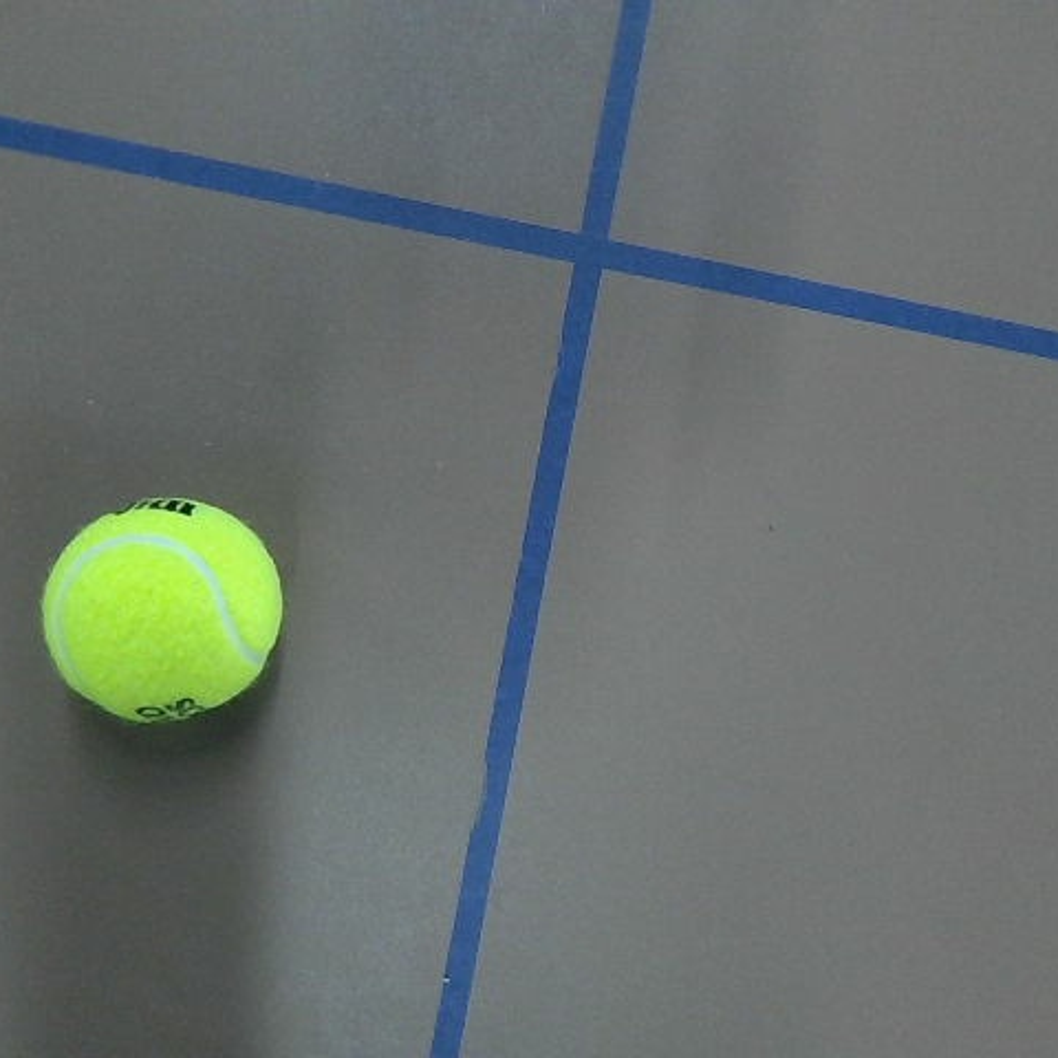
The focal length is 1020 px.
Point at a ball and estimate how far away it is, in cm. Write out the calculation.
Location: (164, 605)
Opposite edges: (54, 656), (273, 562)
Span in the image = √((273 - 54)² + (656 - 562)²) = 238 px
Actual span ≈ 6.7 cm
Distance = focal length · actual span / span in the image = 1020 · 6.7 / 238 = 28.7 cm
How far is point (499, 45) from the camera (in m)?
0.352
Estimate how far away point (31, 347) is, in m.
0.343
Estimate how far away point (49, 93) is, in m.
0.340
